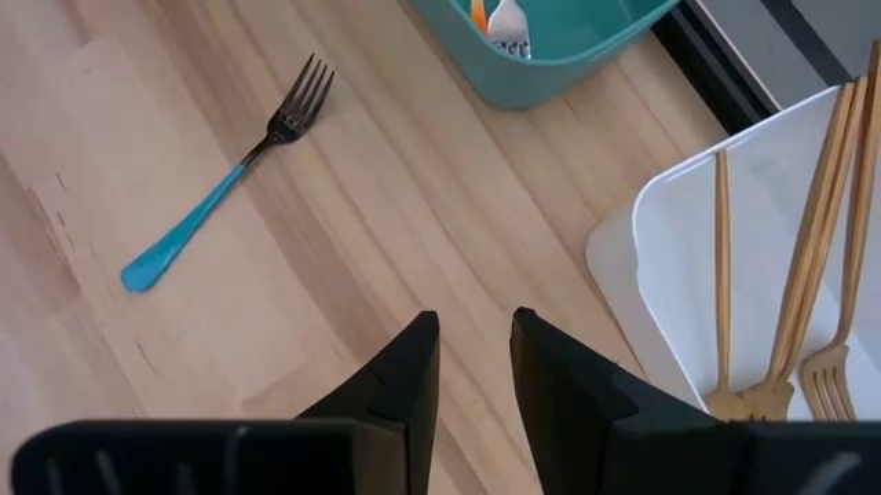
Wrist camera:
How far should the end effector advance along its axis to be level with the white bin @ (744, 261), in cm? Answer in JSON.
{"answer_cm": 15.2}

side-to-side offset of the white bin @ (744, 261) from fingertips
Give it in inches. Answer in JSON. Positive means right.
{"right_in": 6.9}

